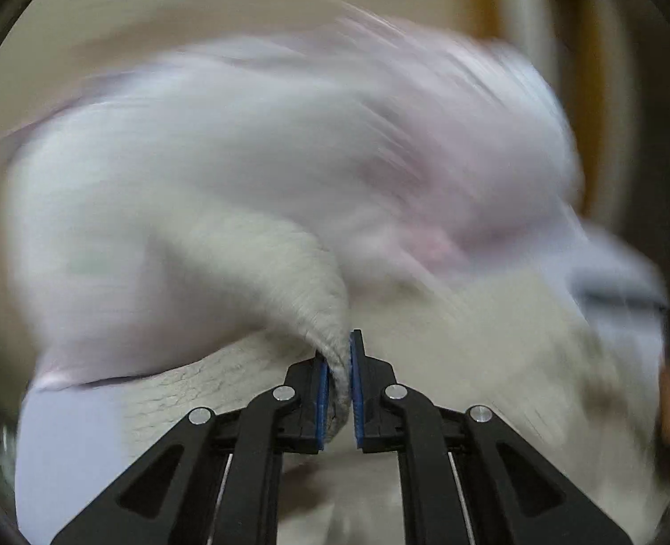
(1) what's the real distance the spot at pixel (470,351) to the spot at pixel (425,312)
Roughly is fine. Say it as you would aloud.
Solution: six centimetres
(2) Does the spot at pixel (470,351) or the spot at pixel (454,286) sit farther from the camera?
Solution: the spot at pixel (454,286)
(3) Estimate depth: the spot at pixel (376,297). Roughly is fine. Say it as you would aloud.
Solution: twenty-eight centimetres
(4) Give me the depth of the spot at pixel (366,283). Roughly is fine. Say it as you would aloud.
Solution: twenty-nine centimetres
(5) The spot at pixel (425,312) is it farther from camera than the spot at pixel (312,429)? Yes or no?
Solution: yes
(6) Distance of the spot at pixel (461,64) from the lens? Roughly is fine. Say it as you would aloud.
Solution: twenty-seven centimetres
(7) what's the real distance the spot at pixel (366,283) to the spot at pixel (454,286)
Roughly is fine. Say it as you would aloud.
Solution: ten centimetres
